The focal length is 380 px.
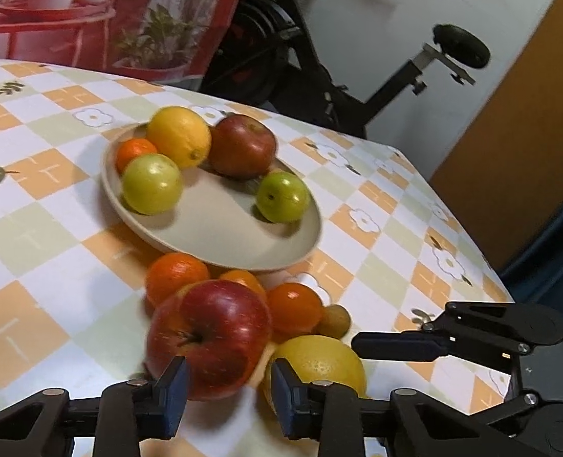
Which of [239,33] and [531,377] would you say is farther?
[239,33]

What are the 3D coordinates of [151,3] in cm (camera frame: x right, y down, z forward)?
(-34.1, -65.8, 91.5)

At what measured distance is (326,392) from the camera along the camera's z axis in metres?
0.102

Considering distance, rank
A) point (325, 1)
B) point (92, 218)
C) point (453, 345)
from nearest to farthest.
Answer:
point (453, 345) < point (92, 218) < point (325, 1)

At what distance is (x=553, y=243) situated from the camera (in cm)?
80.7

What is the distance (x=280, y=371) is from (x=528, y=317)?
177 mm

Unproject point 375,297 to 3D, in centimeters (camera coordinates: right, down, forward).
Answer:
(8.9, 6.2, 34.6)

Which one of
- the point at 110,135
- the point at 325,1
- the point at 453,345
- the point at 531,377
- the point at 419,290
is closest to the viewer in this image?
the point at 531,377

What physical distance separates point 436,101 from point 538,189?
694mm

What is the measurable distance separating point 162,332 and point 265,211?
0.581 feet

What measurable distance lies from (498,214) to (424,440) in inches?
38.73

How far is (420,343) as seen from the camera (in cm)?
21.1

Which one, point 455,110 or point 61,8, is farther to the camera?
point 455,110

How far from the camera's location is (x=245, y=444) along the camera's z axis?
0.191 metres

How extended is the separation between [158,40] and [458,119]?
111.9cm

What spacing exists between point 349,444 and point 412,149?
157.9cm

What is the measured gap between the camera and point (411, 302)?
36.8 cm

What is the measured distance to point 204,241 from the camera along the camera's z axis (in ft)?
0.953

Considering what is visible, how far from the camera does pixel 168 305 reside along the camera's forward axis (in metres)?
0.181

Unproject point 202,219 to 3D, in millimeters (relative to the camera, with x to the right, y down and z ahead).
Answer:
(-64, -8, 308)

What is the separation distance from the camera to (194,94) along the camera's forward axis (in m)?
0.508

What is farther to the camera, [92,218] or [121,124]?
[121,124]

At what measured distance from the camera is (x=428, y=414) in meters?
0.085
